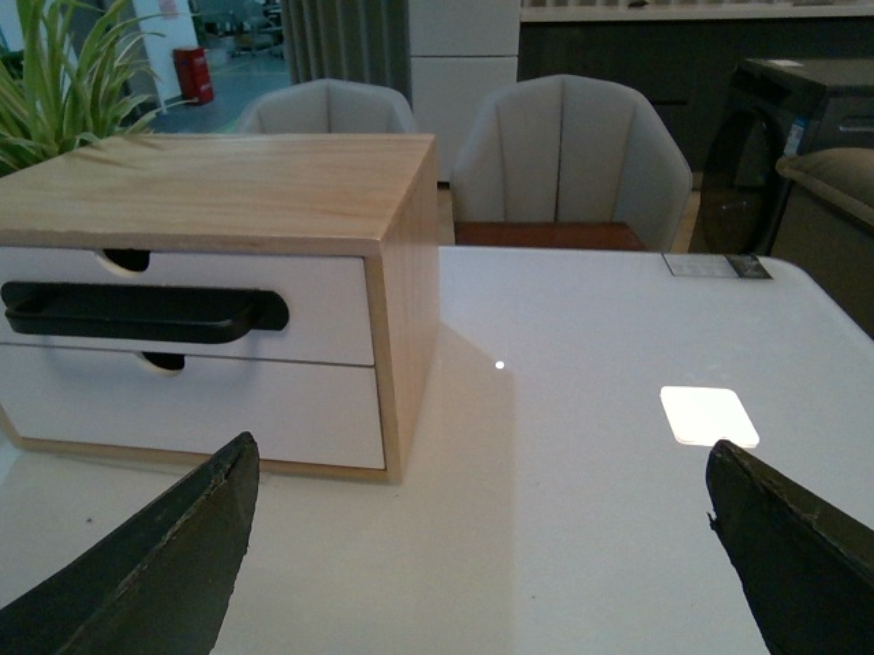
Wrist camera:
Along the gripper's pointing direction, the drawer at (329, 292) lies ahead of the fingertips by 0.232 metres.
To line the gripper up with the drawer at (329, 292), it needs to move 0.076 metres left.
